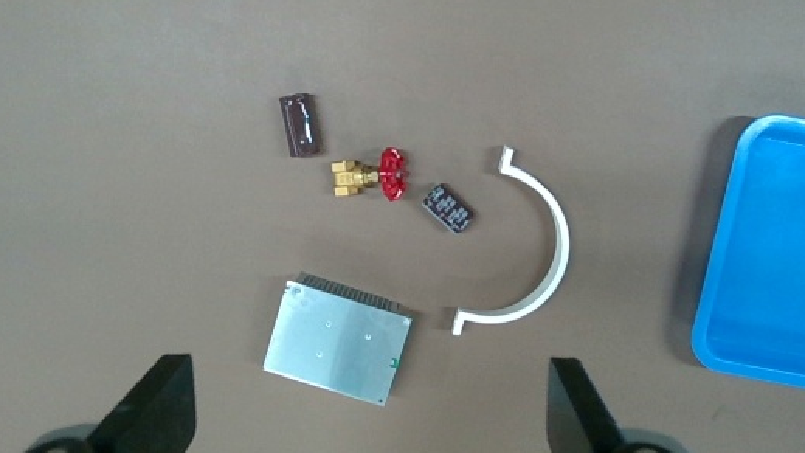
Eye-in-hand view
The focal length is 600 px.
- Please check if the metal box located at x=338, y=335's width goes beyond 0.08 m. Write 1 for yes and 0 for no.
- 1
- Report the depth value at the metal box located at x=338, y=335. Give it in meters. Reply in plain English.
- Its depth is about 0.603 m.
